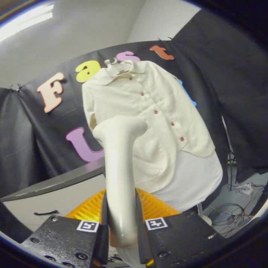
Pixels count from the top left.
Tell me the distance between the camera and the white garment steamer near 119,175.
12.7 cm.

What's the distance from my viewpoint to the spot at pixel 78,182?
25.3 cm.

What depth would a depth sensor at the camera report for the cream button-up shirt near 149,111?
46.7 cm.

is the table near 59,197 more distant from the lens than the spot at pixel 136,99
(yes/no)
No.

Along the viewing direction, how far away is the spot at pixel 95,49?
88.2 cm.

Which is farther out, the spot at pixel 180,55 or the spot at pixel 20,125?
The spot at pixel 180,55.

